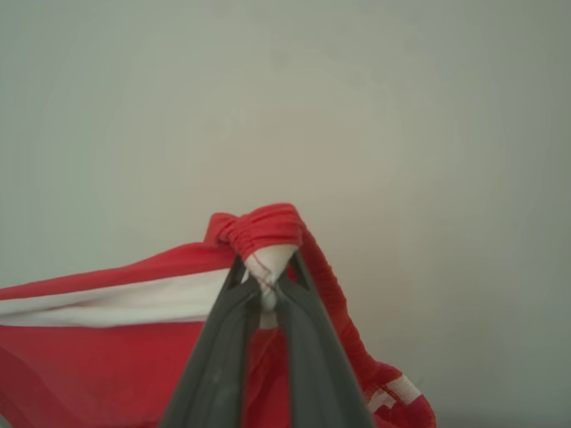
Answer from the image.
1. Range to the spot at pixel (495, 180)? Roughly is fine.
25 cm
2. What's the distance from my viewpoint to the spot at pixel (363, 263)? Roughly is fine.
30 cm
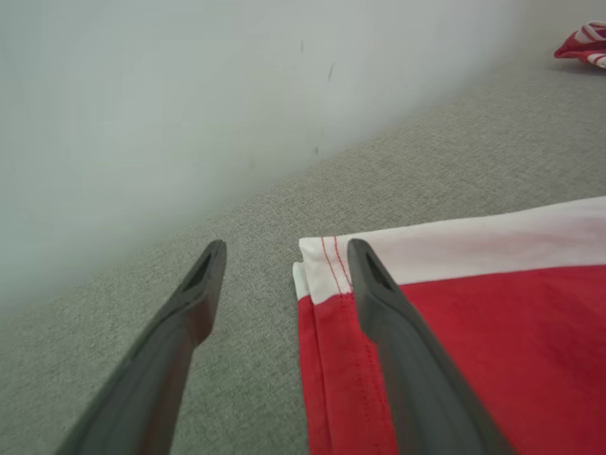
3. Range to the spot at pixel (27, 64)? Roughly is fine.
20 cm
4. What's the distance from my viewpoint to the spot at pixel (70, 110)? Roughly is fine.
23 cm
